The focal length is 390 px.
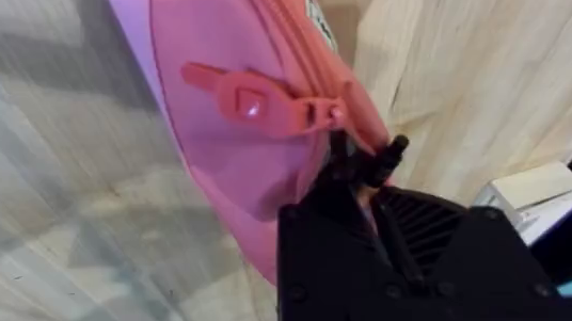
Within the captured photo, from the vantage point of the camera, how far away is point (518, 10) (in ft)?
0.880

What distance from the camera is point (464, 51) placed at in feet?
0.921

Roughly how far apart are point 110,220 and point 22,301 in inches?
4.98

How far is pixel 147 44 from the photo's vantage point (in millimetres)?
163

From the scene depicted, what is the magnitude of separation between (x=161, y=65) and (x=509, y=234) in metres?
0.154

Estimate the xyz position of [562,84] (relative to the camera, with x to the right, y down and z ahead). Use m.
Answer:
(0.255, -0.070, 0.367)

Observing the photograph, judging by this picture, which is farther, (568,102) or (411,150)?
(568,102)

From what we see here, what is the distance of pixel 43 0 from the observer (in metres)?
0.158

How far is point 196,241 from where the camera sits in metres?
0.345

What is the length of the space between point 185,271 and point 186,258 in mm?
27

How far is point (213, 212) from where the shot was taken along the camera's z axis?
1.053ft

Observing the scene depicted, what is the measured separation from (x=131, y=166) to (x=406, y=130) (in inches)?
8.59

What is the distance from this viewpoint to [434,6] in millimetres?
239

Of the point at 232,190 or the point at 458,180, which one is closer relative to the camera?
the point at 232,190

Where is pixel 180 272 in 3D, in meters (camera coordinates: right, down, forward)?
(-0.103, 0.110, 0.378)

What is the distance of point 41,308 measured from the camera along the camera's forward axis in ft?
1.112
